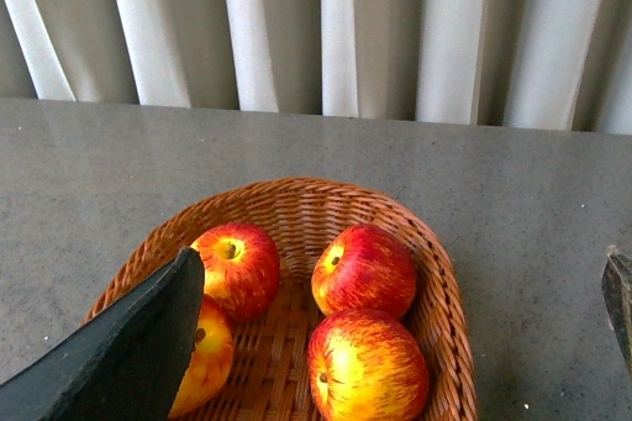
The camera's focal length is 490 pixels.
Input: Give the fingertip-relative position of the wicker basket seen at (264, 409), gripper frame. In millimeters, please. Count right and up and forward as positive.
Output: (-65, -225, +115)
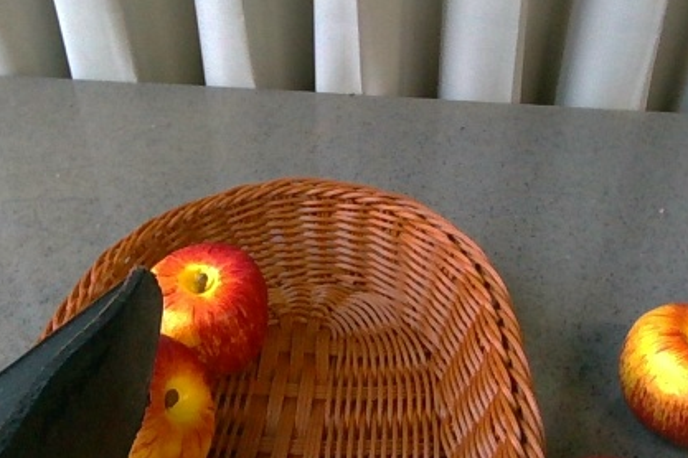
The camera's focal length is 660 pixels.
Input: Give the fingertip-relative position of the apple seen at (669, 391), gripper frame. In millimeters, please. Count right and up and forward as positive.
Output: (+144, -196, +144)
